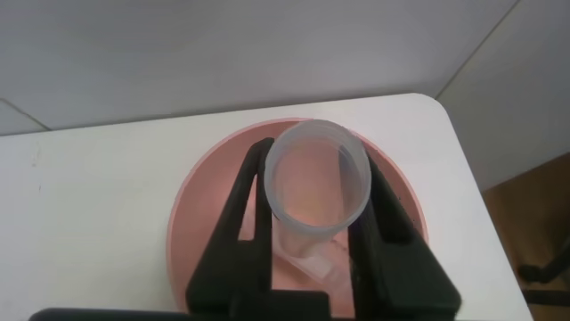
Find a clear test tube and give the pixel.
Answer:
[318,178]

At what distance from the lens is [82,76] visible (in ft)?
0.705

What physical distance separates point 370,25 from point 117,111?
22.6 centimetres

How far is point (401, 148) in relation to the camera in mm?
269

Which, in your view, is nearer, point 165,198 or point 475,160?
point 165,198

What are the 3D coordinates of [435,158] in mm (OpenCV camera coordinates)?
(140, -5, 266)

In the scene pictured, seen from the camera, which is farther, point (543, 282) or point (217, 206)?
point (543, 282)

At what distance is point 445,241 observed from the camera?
0.776ft

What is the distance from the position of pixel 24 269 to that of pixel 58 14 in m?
0.190

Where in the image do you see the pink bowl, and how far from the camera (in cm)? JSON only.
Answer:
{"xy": [205, 205], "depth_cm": 19.2}

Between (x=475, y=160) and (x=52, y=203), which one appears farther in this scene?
(x=475, y=160)

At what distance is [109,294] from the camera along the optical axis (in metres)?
0.215

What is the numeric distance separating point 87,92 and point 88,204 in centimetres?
9.3

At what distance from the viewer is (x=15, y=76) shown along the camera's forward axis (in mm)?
206

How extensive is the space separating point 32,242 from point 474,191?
37.4 cm

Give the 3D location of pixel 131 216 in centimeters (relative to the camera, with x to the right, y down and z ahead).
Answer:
(-12.6, 4.4, 23.9)

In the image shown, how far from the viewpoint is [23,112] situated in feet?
0.796

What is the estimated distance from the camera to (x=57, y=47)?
0.189m

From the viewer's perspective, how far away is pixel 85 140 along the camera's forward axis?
265 millimetres
